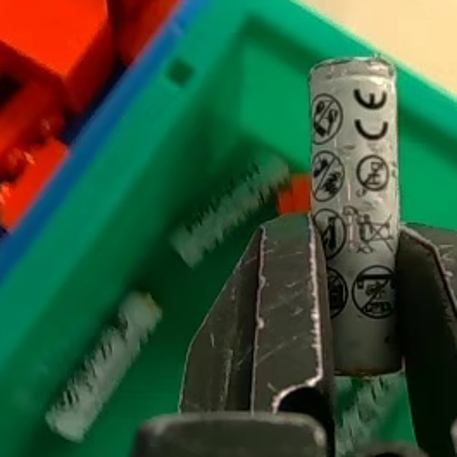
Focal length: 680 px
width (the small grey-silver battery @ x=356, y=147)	13 millimeters.
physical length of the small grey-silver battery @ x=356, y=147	48 millimeters.
